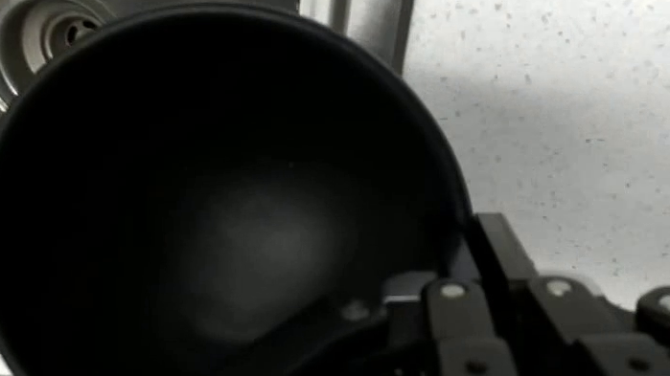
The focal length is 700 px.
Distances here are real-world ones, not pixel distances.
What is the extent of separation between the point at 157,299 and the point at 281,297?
3.7cm

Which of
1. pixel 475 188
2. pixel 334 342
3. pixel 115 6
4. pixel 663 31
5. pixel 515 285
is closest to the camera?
pixel 334 342

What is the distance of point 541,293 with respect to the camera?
0.424 ft

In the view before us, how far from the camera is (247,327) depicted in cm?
21.6

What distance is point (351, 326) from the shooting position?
0.12 meters

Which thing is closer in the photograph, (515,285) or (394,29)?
(515,285)

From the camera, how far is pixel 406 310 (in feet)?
0.43

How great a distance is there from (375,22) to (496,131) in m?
0.08

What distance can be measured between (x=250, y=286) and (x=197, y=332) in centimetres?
2.1

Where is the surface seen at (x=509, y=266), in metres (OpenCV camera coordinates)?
(0.036, 0.016, 0.143)

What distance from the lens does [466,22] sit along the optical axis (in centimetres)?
31.8

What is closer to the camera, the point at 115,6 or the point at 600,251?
the point at 600,251

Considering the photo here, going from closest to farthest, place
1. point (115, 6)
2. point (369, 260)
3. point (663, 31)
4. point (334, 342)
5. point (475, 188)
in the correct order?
point (334, 342) < point (369, 260) < point (663, 31) < point (475, 188) < point (115, 6)

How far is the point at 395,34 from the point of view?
1.042ft

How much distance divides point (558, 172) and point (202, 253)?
19.8 centimetres

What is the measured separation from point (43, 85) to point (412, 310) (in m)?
0.10

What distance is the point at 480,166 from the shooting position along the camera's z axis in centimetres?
34.7

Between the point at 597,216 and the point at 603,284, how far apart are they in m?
0.04

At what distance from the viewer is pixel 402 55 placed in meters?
0.32

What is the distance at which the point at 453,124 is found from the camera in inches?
13.36

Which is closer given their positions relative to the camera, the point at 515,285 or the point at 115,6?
the point at 515,285

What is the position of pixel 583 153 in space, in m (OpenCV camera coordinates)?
(0.119, -0.017, 0.337)

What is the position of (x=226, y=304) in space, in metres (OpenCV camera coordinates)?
(-0.033, 0.036, 0.217)
